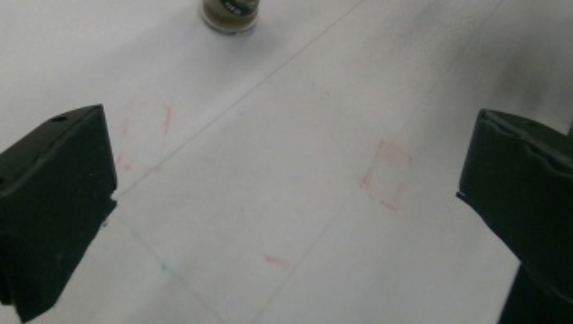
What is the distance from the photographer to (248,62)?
0.243 metres

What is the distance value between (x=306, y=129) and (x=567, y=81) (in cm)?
27.7

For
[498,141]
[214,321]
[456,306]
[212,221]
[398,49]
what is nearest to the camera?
[498,141]

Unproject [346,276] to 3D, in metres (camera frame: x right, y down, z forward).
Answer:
(0.032, 0.061, 0.198)

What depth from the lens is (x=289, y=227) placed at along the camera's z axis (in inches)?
7.87

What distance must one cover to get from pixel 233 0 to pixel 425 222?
0.604ft

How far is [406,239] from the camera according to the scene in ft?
0.720

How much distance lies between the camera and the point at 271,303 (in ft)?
0.589

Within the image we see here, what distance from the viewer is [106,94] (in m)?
0.201

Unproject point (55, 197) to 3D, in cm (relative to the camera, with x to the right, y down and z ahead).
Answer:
(-4.3, 0.7, 6.5)

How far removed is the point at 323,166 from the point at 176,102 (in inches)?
3.82

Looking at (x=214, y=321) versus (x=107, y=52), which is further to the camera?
(x=107, y=52)

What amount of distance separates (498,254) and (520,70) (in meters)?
0.187

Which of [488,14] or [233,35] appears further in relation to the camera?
[488,14]

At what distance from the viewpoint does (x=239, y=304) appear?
17.4 centimetres

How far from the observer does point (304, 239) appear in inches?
7.86

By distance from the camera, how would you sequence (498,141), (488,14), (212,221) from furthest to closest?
(488,14)
(212,221)
(498,141)

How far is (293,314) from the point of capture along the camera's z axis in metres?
0.180

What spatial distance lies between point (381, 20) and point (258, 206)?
203mm

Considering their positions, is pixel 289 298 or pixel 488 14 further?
pixel 488 14

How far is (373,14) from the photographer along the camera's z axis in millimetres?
307

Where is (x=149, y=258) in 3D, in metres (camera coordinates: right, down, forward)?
(-0.066, 0.046, 0.171)

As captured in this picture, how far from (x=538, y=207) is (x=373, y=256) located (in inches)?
5.71
